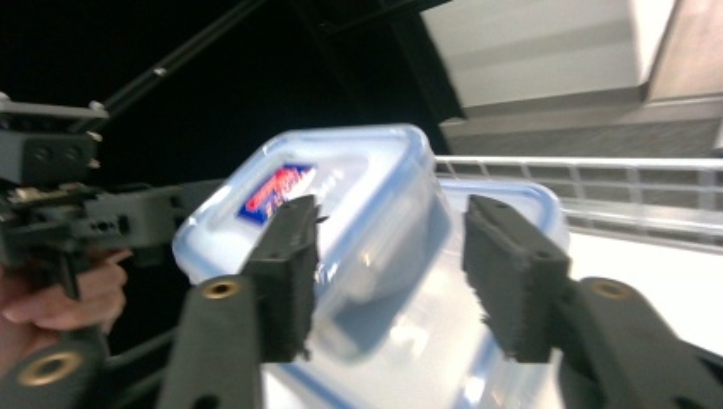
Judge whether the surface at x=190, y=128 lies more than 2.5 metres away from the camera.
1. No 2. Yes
1
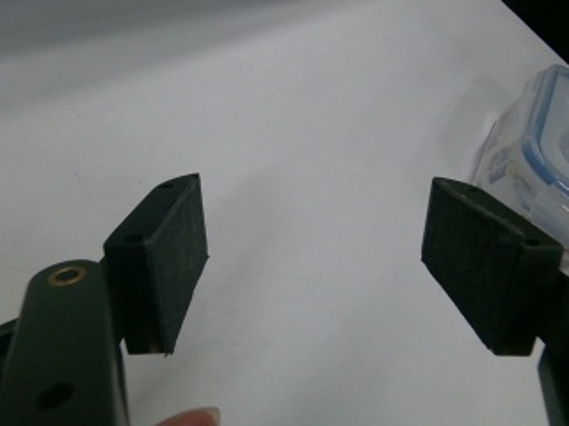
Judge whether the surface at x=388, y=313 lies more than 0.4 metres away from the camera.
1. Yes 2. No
2
